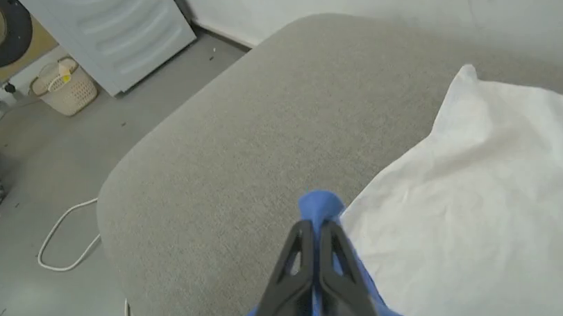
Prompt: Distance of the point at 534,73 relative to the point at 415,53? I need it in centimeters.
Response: 12.9 centimeters

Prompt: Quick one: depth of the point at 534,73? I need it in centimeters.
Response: 31.7 centimeters

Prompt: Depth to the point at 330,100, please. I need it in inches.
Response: 15.1 inches

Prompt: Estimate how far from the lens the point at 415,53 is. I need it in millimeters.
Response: 400 millimeters

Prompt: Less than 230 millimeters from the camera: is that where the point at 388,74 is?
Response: nope

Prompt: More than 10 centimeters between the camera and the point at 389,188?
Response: yep

